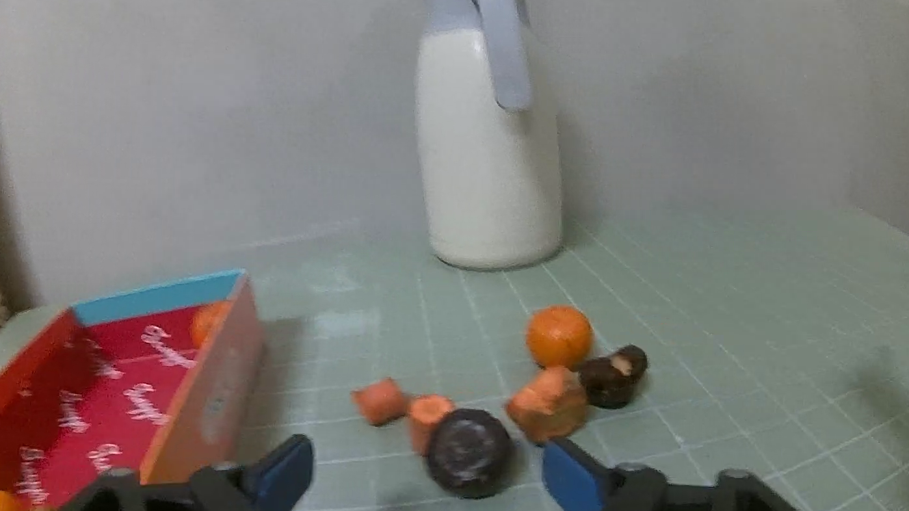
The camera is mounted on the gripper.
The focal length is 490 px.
Which sits in front relative to the camera, the round dark purple fruit at pixel column 469, row 455 or the grey handle?

the round dark purple fruit

Is the round dark purple fruit at pixel column 469, row 455's width bigger than 2 cm?

yes

Work out how far the round dark purple fruit at pixel column 469, row 455 is from the box at pixel column 116, row 385.

approximately 27.5 cm

